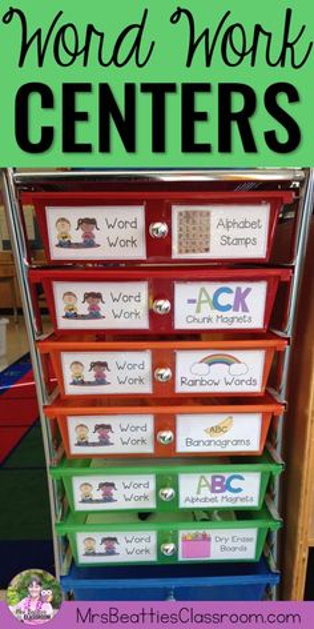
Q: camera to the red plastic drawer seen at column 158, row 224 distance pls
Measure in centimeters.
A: 62.0
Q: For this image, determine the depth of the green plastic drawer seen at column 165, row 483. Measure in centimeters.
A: 72.5
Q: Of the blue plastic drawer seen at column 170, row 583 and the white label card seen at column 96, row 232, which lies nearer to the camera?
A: white label card
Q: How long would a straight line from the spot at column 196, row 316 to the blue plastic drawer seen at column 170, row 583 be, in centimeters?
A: 36.3
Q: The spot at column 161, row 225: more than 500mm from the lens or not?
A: yep
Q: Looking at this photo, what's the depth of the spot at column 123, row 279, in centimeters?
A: 64.2
